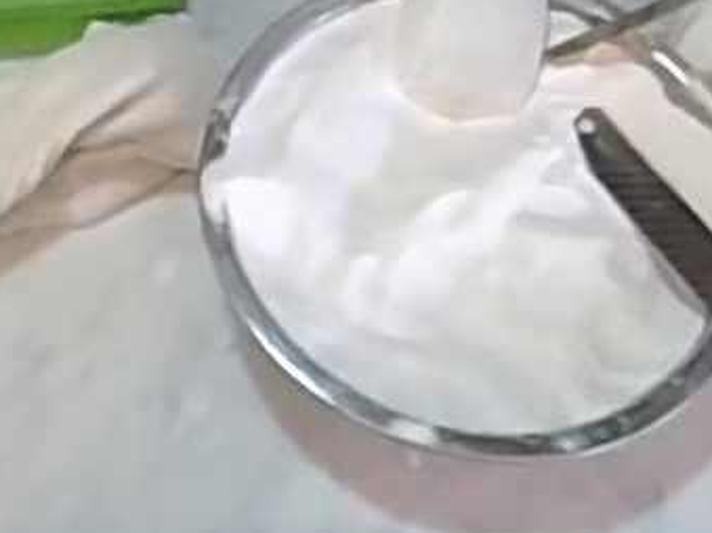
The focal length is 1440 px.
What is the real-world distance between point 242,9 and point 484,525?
19.8 cm

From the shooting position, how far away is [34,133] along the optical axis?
436 mm

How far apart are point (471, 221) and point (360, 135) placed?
0.04 metres

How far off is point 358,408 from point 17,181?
128 mm

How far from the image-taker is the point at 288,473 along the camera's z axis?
0.43 metres

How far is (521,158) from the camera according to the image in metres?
0.44

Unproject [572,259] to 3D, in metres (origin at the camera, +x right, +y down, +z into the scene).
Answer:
(0.064, -0.002, 0.432)

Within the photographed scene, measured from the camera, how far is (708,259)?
0.43 m

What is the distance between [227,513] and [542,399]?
0.10 meters

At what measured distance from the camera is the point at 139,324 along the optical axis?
44.9 cm

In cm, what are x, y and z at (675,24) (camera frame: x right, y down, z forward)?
(10.8, -8.2, 48.7)

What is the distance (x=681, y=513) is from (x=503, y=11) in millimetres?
163

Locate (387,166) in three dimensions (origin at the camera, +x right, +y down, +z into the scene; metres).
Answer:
(0.010, -0.031, 0.440)

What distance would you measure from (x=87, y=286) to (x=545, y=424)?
150 mm

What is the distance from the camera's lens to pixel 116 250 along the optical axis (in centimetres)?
46.0

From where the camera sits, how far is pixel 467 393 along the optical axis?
0.41 m

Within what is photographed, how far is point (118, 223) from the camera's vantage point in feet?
1.52

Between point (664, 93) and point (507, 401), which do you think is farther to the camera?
point (664, 93)

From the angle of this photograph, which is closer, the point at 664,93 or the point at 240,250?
the point at 240,250

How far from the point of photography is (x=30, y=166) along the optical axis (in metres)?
0.44
